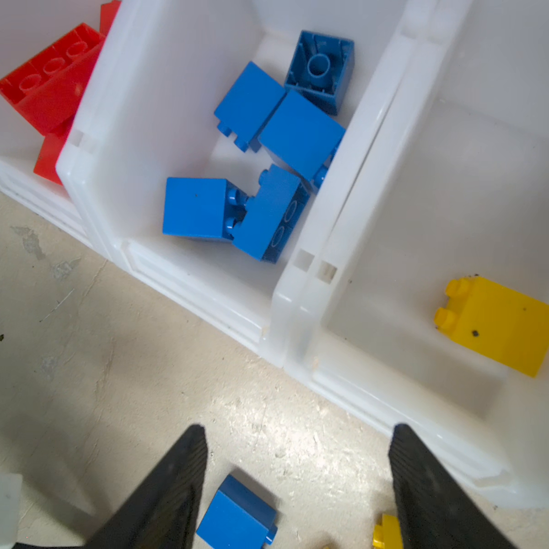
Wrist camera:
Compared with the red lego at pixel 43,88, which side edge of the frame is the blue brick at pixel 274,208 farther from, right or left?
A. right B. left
B
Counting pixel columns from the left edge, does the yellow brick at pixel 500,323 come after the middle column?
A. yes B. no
A
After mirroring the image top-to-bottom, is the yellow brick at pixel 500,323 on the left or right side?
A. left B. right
B
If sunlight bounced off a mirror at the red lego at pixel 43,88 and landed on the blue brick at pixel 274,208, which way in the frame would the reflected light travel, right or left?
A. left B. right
B
